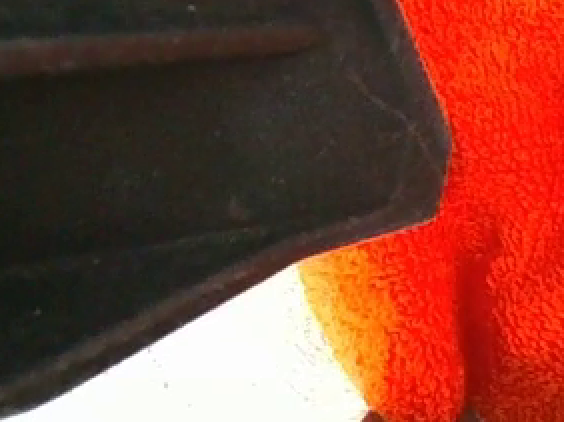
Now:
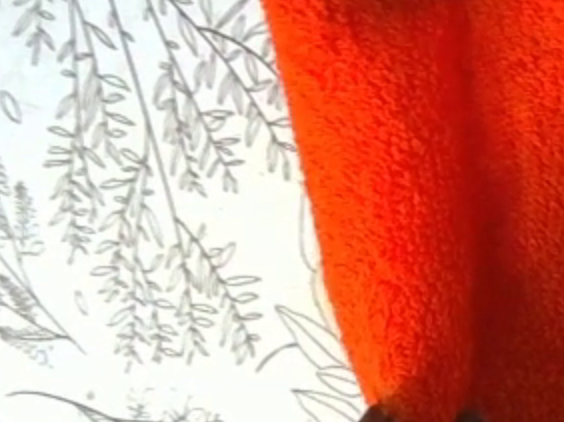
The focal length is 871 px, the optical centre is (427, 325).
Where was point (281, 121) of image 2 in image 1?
hidden
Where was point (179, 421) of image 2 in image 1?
out of view
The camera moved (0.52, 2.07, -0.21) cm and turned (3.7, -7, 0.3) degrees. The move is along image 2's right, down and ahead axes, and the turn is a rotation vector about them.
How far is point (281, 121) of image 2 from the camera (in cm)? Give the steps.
In image 1: hidden, so can't triangulate
Depth by eye ≈ 16.9 cm
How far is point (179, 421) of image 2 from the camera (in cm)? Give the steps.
In image 1: out of view, so can't triangulate
Depth by eye ≈ 19.2 cm
